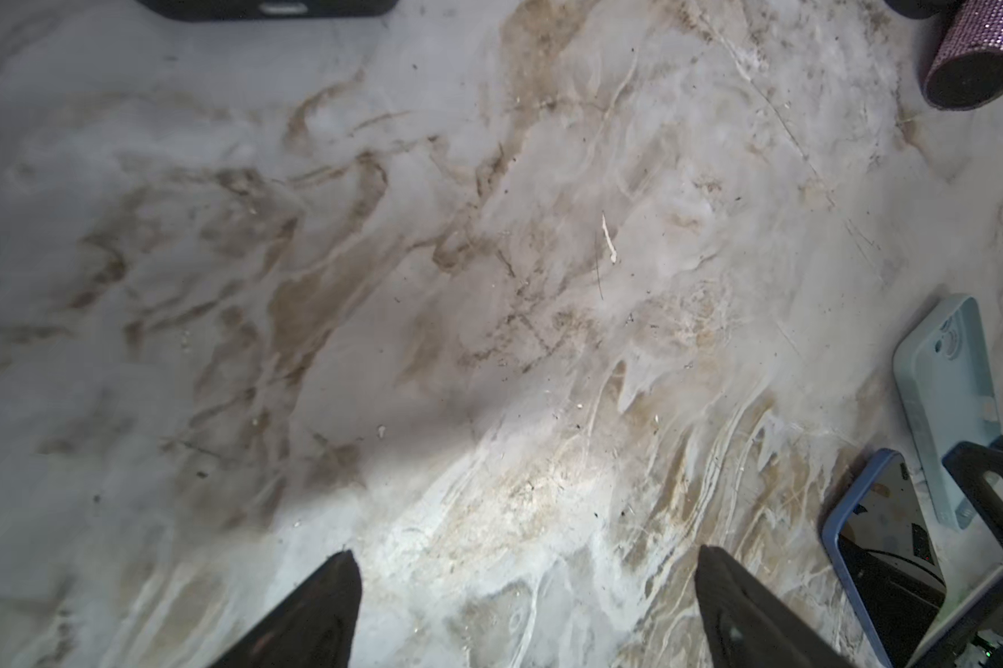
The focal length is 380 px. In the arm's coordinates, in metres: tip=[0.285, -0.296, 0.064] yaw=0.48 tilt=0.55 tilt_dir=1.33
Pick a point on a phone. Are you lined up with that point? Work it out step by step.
Phone: pixel (875, 536)
Where the gripper would land: (471, 493)
Offset right in the image ≈ 0.240 m
Offset up in the image ≈ -0.057 m
Image right, in the arm's axes = (cos(yaw), sin(yaw)) = (cos(0.48), sin(0.48)) = (0.887, 0.462)
Image up, in the arm's axes = (-sin(yaw), cos(yaw)) = (-0.462, 0.887)
Move = offset right * image right + offset up * image up = 0.240 * (0.887, 0.462) + (-0.057) * (-0.462, 0.887) = (0.239, 0.060) m
Goal = tip + move = (0.285, -0.296) + (0.239, 0.060) = (0.524, -0.236) m
Distance to move = sqrt(0.239^2 + 0.060^2) = 0.246 m
Lined up (within 0.02 m)? 0.246 >= 0.02, so no
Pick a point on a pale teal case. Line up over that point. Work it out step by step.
Pale teal case: pixel (940, 360)
Where the gripper would land: (471, 493)
Offset right in the image ≈ 0.316 m
Offset up in the image ≈ 0.039 m
Image right, in the arm's axes = (cos(yaw), sin(yaw)) = (cos(0.48), sin(0.48)) = (0.887, 0.462)
Image up, in the arm's axes = (-sin(yaw), cos(yaw)) = (-0.462, 0.887)
Move = offset right * image right + offset up * image up = 0.316 * (0.887, 0.462) + 0.039 * (-0.462, 0.887) = (0.262, 0.181) m
Goal = tip + move = (0.285, -0.296) + (0.262, 0.181) = (0.547, -0.115) m
Distance to move = sqrt(0.262^2 + 0.181^2) = 0.318 m
Lined up to begin with (within 0.02 m)? 0.318 >= 0.02, so no
